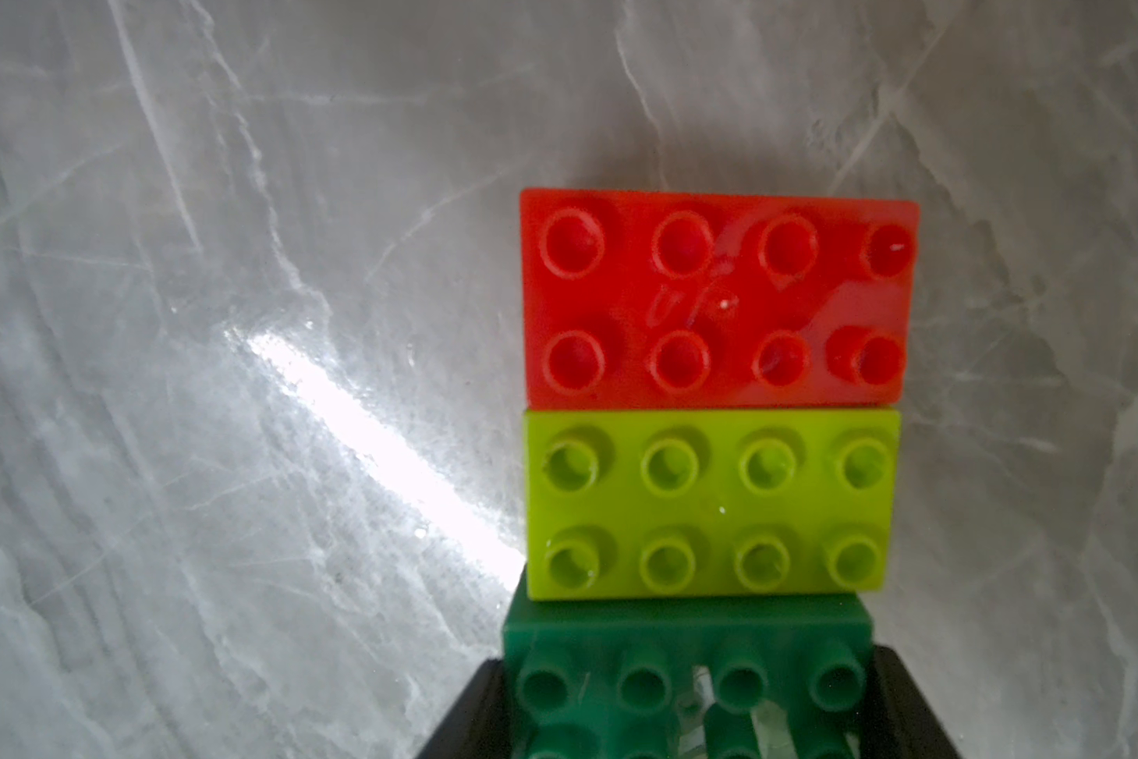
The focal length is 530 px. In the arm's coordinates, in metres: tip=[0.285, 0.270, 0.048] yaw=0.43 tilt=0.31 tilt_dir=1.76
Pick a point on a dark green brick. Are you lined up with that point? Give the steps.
Dark green brick: at (685, 632)
Spot straight below the gripper: (651, 691)
Offset right in the image ≈ 0.005 m
Offset up in the image ≈ 0.014 m
Image right, in the arm's axes = (cos(yaw), sin(yaw)) = (cos(0.43), sin(0.43)) = (0.909, 0.417)
Image up, in the arm's axes = (-sin(yaw), cos(yaw)) = (-0.417, 0.909)
Move = offset right * image right + offset up * image up = 0.005 * (0.909, 0.417) + 0.014 * (-0.417, 0.909) = (-0.001, 0.015) m
Goal = tip + move = (0.285, 0.270) + (-0.001, 0.015) = (0.284, 0.285) m
Distance to move = sqrt((-0.001)^2 + 0.015^2) = 0.015 m
Lined up (within 0.02 m)? 0.015 < 0.02, so yes
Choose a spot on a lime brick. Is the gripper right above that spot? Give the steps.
Lime brick: at (710, 505)
Spot straight below the gripper: (651, 691)
Offset right in the image ≈ 0.010 m
Offset up in the image ≈ 0.034 m
Image right, in the arm's axes = (cos(yaw), sin(yaw)) = (cos(0.43), sin(0.43)) = (0.909, 0.417)
Image up, in the arm's axes = (-sin(yaw), cos(yaw)) = (-0.417, 0.909)
Move = offset right * image right + offset up * image up = 0.010 * (0.909, 0.417) + 0.034 * (-0.417, 0.909) = (-0.005, 0.035) m
Goal = tip + move = (0.285, 0.270) + (-0.005, 0.035) = (0.280, 0.305) m
Distance to move = sqrt((-0.005)^2 + 0.035^2) = 0.035 m
Lined up (within 0.02 m)? 0.035 >= 0.02, so no
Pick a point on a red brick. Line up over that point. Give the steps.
Red brick: at (719, 296)
Spot straight below the gripper: (651, 691)
Offset right in the image ≈ 0.009 m
Offset up in the image ≈ 0.066 m
Image right, in the arm's axes = (cos(yaw), sin(yaw)) = (cos(0.43), sin(0.43)) = (0.909, 0.417)
Image up, in the arm's axes = (-sin(yaw), cos(yaw)) = (-0.417, 0.909)
Move = offset right * image right + offset up * image up = 0.009 * (0.909, 0.417) + 0.066 * (-0.417, 0.909) = (-0.019, 0.064) m
Goal = tip + move = (0.285, 0.270) + (-0.019, 0.064) = (0.266, 0.334) m
Distance to move = sqrt((-0.019)^2 + 0.064^2) = 0.067 m
Lined up before the move (within 0.02 m)? 0.067 >= 0.02, so no
